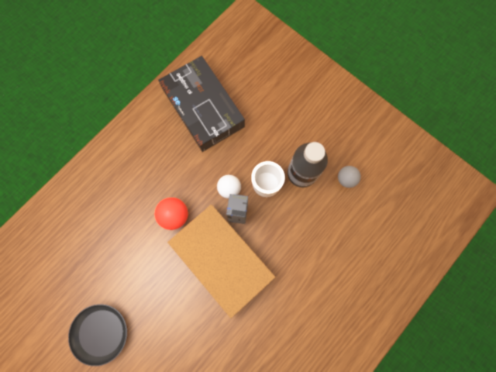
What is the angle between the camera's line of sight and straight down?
around 13 deg

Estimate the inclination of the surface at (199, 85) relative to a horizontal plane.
around 0 deg

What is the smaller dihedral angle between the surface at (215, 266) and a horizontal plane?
around 0 deg

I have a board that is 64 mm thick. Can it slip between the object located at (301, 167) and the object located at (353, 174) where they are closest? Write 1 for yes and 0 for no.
0

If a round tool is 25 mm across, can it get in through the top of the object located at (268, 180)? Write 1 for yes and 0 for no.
1

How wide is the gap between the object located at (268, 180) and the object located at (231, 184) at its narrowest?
around 21 mm

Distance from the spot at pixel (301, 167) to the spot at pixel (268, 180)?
around 107 mm

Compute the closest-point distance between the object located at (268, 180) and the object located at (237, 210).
around 27 mm

